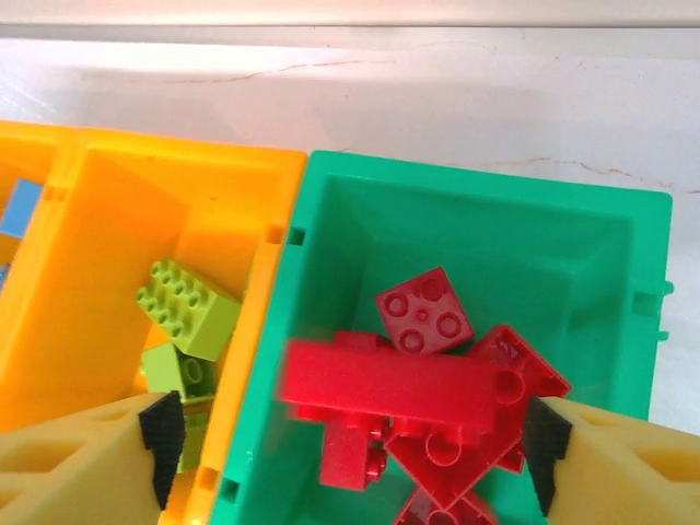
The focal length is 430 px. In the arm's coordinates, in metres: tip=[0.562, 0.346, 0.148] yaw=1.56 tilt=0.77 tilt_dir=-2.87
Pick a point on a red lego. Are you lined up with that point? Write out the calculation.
Red lego: at (427, 322)
Where the gripper would land, going straight down: (392, 405)
Error right in the image ≈ 0.010 m
Error up in the image ≈ 0.031 m
Image right, in the arm's axes = (cos(yaw), sin(yaw)) = (cos(1.56), sin(1.56)) = (0.011, 1.000)
Image up, in the arm's axes = (-sin(yaw), cos(yaw)) = (-1.000, 0.011)
Move = error right * image right + error up * image up = 0.010 * (0.011, 1.000) + 0.031 * (-1.000, 0.011) = (-0.031, 0.010) m
New position = tip + move = (0.562, 0.346) + (-0.031, 0.010) = (0.531, 0.356) m
Distance to move = sqrt((-0.031)^2 + 0.010^2) = 0.033 m
Lined up (within 0.02 m)? 0.033 >= 0.02, so no
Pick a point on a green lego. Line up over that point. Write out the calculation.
Green lego: at (195, 312)
Where the gripper would land, going straight down: (392, 405)
Error right in the image ≈ -0.100 m
Error up in the image ≈ 0.039 m
Image right, in the arm's axes = (cos(yaw), sin(yaw)) = (cos(1.56), sin(1.56)) = (0.011, 1.000)
Image up, in the arm's axes = (-sin(yaw), cos(yaw)) = (-1.000, 0.011)
Move = error right * image right + error up * image up = -0.100 * (0.011, 1.000) + 0.039 * (-1.000, 0.011) = (-0.040, -0.100) m
New position = tip + move = (0.562, 0.346) + (-0.040, -0.100) = (0.522, 0.246) m
Distance to move = sqrt((-0.040)^2 + (-0.100)^2) = 0.108 m
Already lined up (within 0.02 m)? 0.108 >= 0.02, so no
